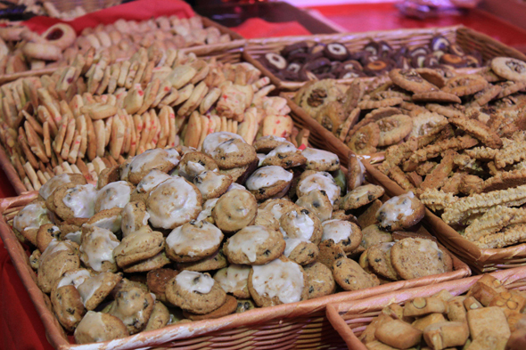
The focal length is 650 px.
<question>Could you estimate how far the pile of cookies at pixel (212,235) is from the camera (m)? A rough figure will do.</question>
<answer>Around 0.51 m.</answer>
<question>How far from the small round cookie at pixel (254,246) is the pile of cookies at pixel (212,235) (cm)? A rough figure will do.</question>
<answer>Around 3 cm.</answer>
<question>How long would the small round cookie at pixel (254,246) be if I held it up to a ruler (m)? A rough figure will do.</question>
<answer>Around 0.05 m.</answer>
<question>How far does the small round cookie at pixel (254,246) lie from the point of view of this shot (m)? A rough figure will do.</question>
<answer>Around 0.50 m.</answer>
